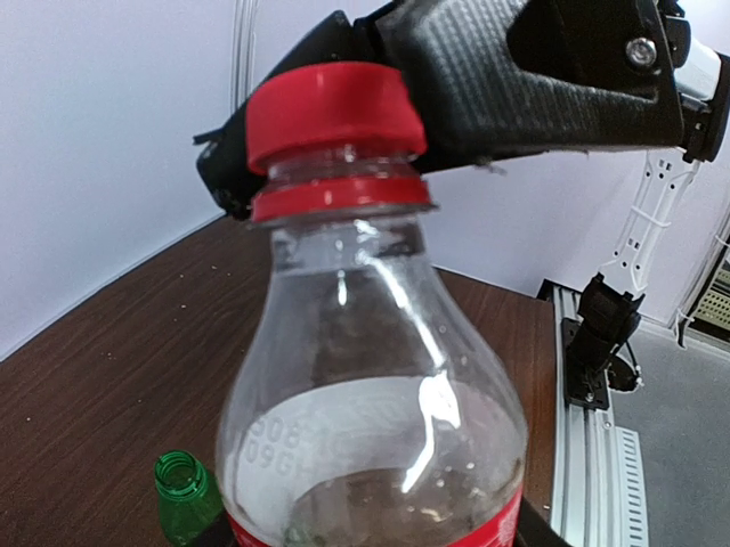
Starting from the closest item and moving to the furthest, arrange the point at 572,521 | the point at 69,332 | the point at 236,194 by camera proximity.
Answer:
the point at 236,194 < the point at 572,521 < the point at 69,332

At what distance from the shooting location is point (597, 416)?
439 millimetres

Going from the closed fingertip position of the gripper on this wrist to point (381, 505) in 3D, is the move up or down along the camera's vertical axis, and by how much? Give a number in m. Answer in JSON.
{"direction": "up", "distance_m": 0.022}

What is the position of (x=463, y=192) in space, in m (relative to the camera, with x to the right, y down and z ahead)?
(0.166, -0.176, 0.693)

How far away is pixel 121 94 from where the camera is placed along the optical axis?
0.47 metres

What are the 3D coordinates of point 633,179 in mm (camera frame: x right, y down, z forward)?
(462, -189, 561)

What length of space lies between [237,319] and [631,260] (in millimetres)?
530

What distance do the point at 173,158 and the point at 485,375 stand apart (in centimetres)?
74.3

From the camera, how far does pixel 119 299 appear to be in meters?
0.51

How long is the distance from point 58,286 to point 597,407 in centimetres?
81.5

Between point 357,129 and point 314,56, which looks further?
point 314,56

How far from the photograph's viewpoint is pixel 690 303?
58.5cm

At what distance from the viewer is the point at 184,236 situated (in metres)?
0.70

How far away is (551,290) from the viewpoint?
712mm

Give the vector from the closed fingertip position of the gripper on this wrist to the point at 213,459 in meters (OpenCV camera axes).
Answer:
(-0.163, 0.122, 0.242)

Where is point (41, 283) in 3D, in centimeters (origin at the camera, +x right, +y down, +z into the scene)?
(-50.2, -0.4, 42.7)

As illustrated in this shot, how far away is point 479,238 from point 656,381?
0.42 m

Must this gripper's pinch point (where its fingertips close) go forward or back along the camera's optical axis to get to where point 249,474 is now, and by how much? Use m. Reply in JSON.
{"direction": "back", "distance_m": 0.040}

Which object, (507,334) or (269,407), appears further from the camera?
(507,334)

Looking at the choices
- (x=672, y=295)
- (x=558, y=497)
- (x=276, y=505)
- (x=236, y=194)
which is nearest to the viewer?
(x=276, y=505)

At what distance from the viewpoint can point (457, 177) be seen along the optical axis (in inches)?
26.91

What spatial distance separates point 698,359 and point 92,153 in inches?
44.56

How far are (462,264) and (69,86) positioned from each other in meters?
0.77

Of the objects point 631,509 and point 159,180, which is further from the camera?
point 159,180

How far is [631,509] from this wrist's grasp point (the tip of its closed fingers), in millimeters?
418

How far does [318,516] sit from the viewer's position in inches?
1.85

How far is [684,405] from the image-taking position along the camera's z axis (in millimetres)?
459
